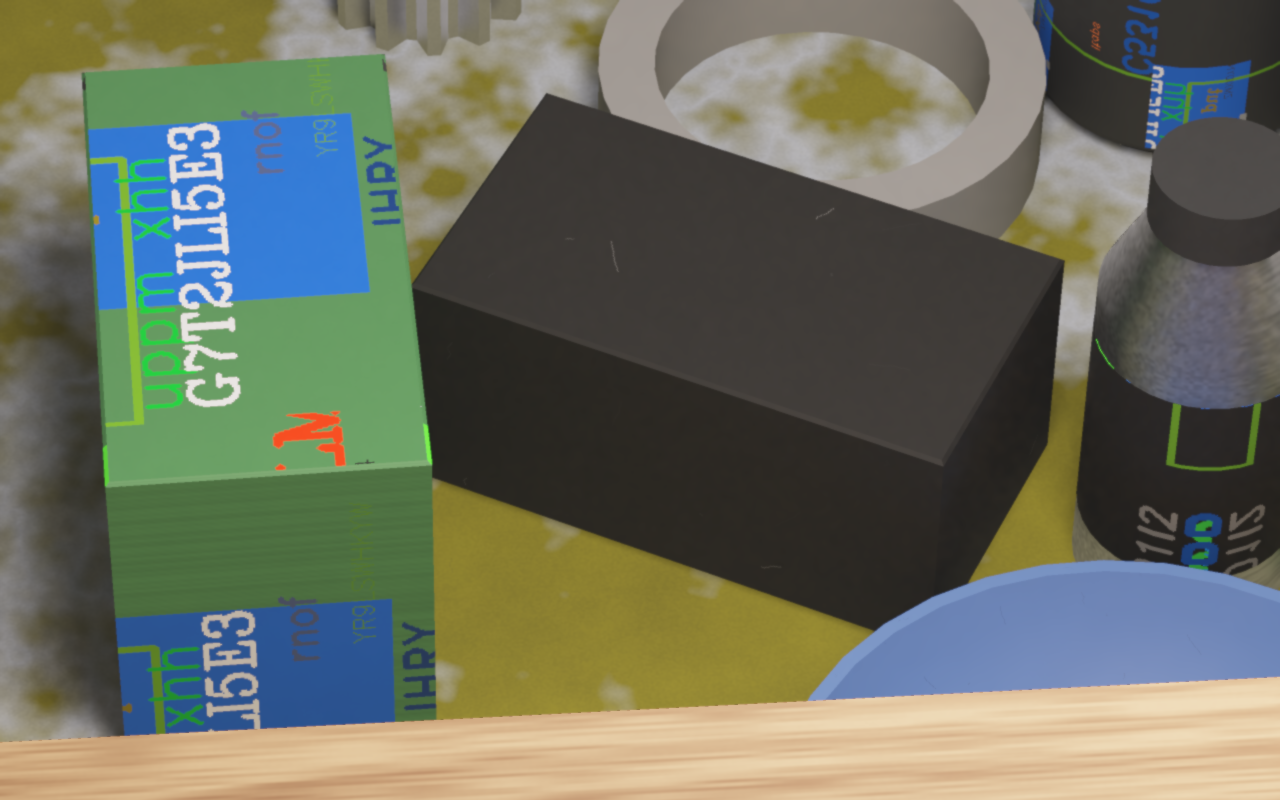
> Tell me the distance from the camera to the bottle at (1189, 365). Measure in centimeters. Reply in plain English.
About 113.7 centimeters from the camera.
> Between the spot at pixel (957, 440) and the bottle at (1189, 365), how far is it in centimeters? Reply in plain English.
Just about 5.0 centimeters.
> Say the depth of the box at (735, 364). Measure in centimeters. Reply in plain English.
116.4 centimeters.
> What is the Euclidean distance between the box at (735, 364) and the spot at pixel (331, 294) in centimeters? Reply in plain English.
roughly 8.6 centimeters
